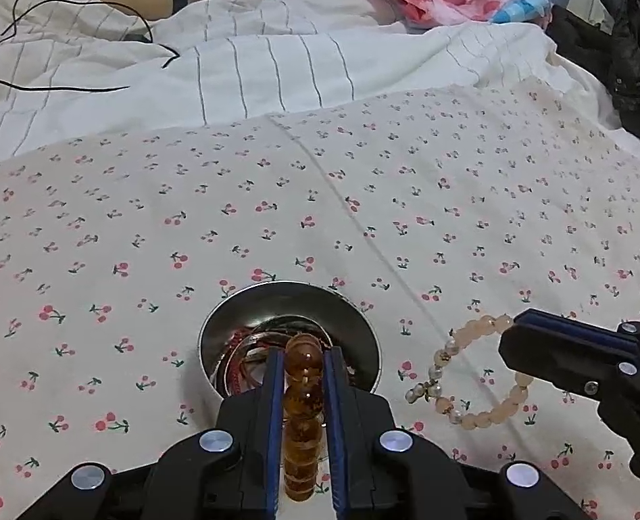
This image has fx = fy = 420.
farther from lens, the surface at (132, 46) or the surface at (574, 375) - The surface at (132, 46).
camera proximity the surface at (360, 510) vs the surface at (118, 253) - The surface at (360, 510).
farther object (the surface at (624, 113) | the surface at (7, 506)) - The surface at (624, 113).
measured depth of the surface at (591, 368) - 0.119 m.
distance from the surface at (624, 113) to the surface at (7, 506) - 1.026 m.
